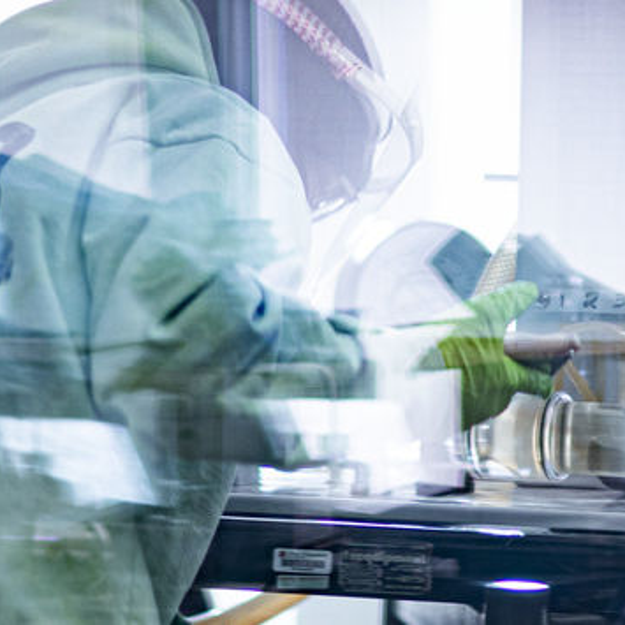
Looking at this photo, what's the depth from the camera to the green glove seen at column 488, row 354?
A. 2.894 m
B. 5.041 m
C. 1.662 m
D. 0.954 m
C

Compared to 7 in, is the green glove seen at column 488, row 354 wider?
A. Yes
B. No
B

